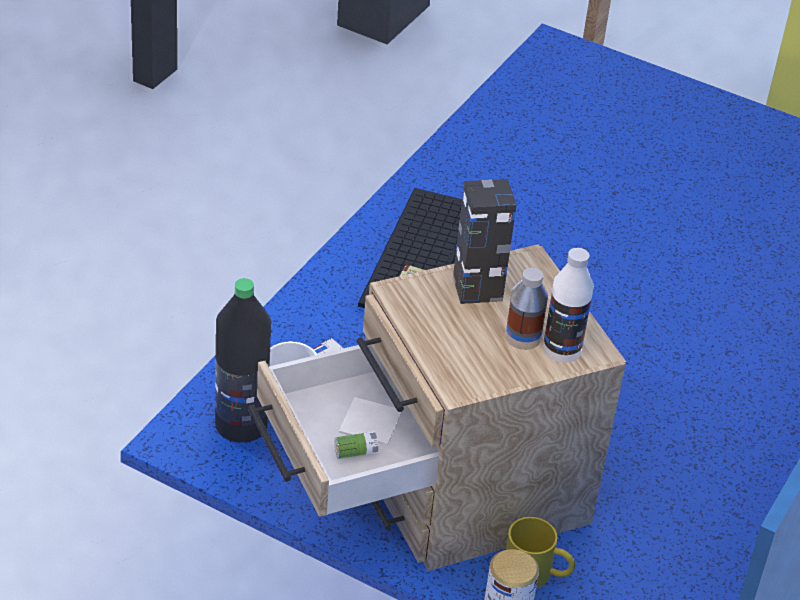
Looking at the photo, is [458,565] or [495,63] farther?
[495,63]

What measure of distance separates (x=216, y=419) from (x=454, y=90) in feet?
7.936

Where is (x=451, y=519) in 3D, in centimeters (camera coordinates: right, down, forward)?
(7.9, 33.6, 283.5)

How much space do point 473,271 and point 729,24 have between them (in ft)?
10.258

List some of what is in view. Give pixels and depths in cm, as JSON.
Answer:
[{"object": "mug", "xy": [539, 546], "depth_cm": 291.9}, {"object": "tile", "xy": [370, 419], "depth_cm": 287.1}]

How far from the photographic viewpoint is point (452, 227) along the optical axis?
3514mm

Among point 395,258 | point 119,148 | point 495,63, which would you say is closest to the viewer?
point 395,258

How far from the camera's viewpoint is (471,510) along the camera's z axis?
2841 millimetres

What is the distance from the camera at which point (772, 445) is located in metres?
3.159

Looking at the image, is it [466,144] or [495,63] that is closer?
[466,144]

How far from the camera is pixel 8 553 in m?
3.931

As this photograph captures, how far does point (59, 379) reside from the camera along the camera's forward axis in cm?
433.0

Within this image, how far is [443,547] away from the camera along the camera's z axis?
9.429 ft

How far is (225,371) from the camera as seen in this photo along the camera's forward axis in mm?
2978

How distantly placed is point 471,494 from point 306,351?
46.7cm

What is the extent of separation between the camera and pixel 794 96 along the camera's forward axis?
4.458 metres

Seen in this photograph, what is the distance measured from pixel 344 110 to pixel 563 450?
251.9 cm

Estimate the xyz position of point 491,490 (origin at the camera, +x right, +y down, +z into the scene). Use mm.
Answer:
(140, 291, 2829)
